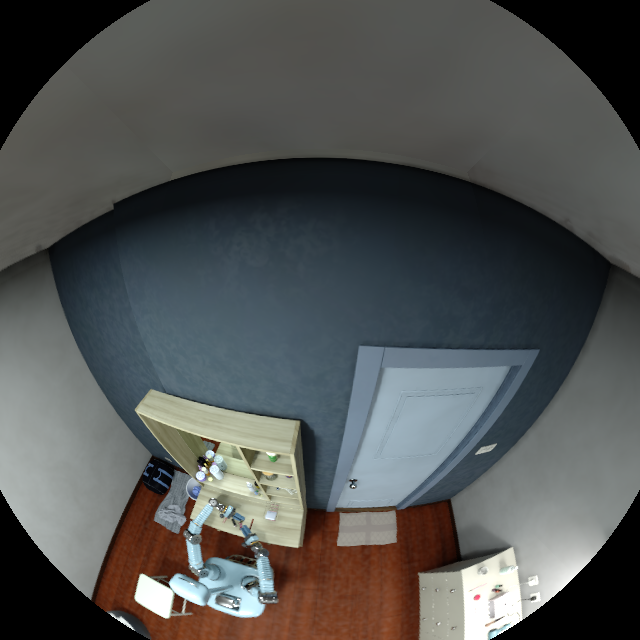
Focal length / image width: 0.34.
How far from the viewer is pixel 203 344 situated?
693mm

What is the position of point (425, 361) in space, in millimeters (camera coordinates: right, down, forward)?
(339, 133, 637)

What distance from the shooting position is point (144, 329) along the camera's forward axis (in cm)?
69.6

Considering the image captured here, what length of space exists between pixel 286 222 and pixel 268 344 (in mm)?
367

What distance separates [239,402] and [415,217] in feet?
2.94

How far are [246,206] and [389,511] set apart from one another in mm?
2654

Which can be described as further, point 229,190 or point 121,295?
point 121,295

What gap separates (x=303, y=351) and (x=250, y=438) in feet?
1.36

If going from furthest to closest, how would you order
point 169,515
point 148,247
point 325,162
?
1. point 169,515
2. point 148,247
3. point 325,162

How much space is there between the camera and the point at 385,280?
0.54 meters

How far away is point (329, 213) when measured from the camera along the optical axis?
47.6cm

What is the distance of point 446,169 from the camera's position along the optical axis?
1.150ft

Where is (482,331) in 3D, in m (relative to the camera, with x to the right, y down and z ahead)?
(0.537, 0.038, 0.583)

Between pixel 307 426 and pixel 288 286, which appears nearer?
pixel 288 286

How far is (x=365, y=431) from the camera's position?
0.91m

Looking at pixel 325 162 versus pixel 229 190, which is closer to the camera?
pixel 325 162

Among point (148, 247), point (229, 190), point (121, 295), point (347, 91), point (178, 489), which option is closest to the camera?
point (347, 91)

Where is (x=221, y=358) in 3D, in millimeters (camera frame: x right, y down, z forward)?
(-350, 137, 714)

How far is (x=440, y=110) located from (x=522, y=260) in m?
0.60

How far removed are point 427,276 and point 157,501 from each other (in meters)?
3.10

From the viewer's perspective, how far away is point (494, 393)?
0.77 metres

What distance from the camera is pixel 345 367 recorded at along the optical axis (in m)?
0.68

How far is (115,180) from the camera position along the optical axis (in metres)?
0.26
